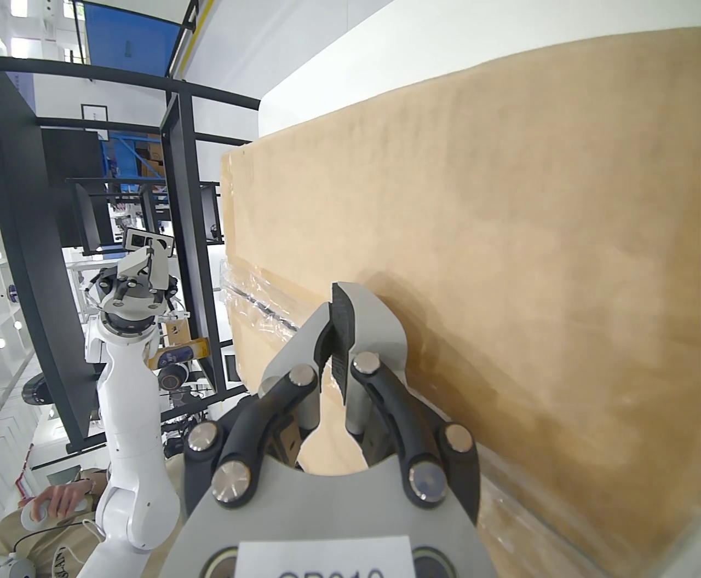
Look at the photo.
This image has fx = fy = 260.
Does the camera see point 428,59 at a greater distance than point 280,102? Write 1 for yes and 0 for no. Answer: 0
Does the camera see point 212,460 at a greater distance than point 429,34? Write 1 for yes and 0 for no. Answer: 0
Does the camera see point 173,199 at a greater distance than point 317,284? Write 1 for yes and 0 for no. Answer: 1
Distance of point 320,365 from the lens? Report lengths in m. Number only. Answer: 0.094
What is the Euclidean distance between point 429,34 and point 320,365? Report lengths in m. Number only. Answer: 0.306
